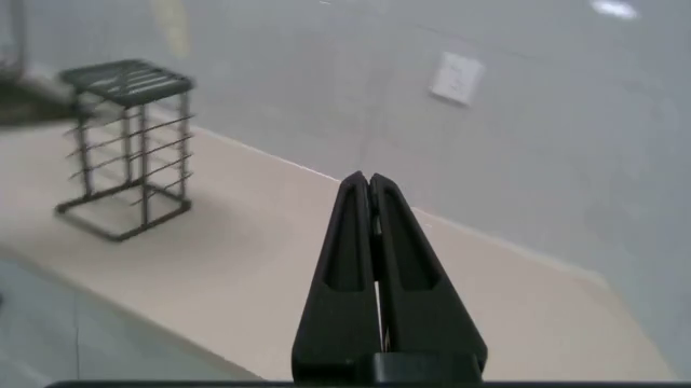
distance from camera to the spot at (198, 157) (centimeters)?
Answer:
That's 81.7 cm.
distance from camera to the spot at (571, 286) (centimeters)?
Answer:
That's 57.8 cm.
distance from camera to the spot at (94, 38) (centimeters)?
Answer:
That's 93.2 cm.
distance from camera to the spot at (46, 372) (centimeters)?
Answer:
That's 49.1 cm.
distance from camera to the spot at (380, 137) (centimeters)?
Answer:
That's 82.0 cm.
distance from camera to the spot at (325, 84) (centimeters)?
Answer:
That's 80.5 cm.
